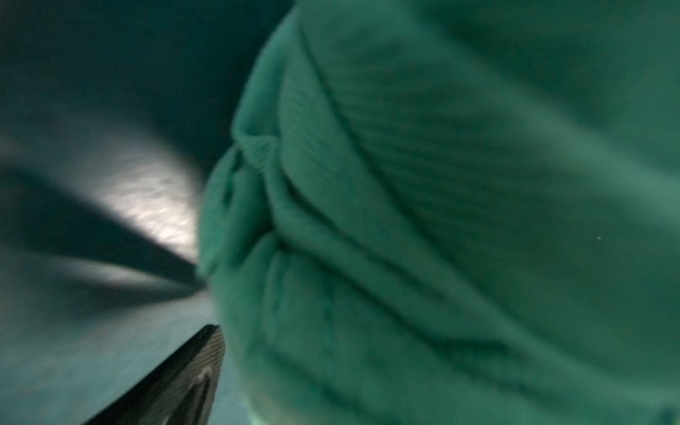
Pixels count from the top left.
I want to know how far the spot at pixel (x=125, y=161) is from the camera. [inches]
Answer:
2.3 in
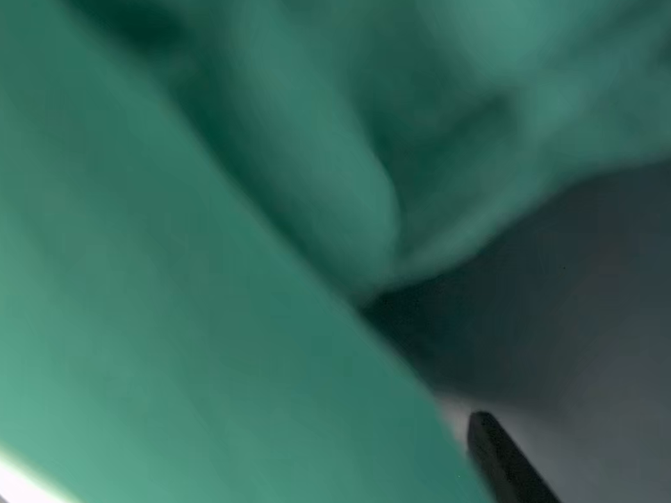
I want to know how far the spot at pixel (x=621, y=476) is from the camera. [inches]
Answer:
4.7 in
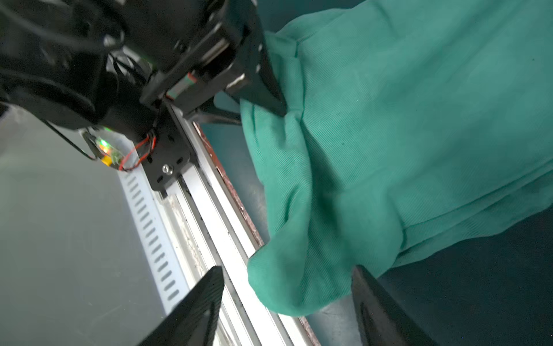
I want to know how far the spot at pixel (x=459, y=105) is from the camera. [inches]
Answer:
6.5 in
